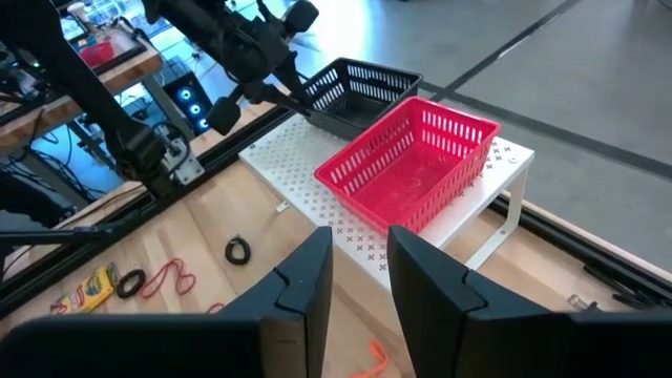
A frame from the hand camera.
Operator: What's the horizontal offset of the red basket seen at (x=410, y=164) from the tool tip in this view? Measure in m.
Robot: 0.08 m right
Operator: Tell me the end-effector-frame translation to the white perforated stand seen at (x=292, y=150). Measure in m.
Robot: 0.07 m left / 0.06 m down / 0.37 m forward
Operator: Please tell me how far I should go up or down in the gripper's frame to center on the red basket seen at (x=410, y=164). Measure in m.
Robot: 0.06 m down
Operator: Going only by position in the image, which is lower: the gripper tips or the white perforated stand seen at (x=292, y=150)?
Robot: the gripper tips
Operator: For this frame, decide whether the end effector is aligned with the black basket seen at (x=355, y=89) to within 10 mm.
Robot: nope
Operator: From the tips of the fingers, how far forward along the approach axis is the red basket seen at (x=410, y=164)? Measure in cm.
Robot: 28 cm
